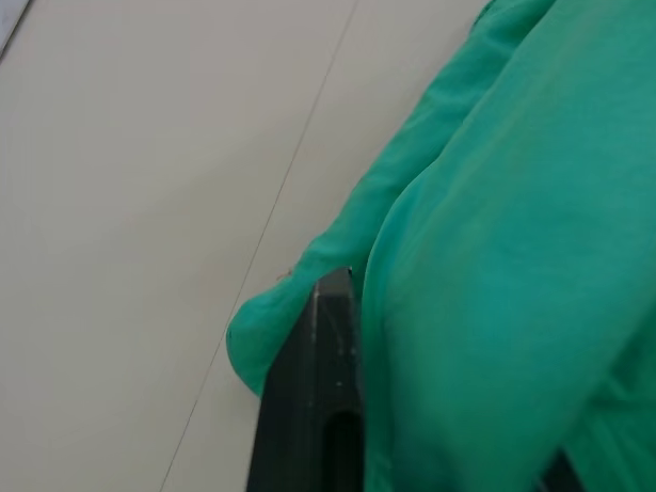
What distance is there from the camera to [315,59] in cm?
24.2

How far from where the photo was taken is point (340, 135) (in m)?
0.215

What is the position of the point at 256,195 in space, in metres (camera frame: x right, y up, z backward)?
(-0.038, 0.027, -0.226)

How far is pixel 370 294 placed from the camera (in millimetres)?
93

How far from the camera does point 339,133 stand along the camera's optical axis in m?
0.216

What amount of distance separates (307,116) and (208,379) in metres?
0.145

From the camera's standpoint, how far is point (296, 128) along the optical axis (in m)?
0.230

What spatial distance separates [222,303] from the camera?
0.695 feet

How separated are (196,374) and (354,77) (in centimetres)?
17.3

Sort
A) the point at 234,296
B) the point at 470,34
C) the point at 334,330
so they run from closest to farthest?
1. the point at 334,330
2. the point at 470,34
3. the point at 234,296

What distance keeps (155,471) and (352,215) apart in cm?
16.1

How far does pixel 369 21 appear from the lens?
0.764 feet

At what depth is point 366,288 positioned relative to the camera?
9.5cm

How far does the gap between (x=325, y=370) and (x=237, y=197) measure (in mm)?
178

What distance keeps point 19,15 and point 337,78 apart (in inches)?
11.31

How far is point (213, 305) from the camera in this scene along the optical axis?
214mm

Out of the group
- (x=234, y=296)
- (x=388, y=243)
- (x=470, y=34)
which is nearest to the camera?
(x=388, y=243)

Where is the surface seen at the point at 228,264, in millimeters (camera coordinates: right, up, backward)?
(-52, -9, -218)

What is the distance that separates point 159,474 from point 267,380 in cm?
16.1

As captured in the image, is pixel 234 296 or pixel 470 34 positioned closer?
pixel 470 34

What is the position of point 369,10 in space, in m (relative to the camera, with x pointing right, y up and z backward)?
(0.024, 0.133, -0.236)

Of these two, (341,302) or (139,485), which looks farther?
(139,485)

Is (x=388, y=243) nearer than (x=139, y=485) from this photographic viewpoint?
Yes
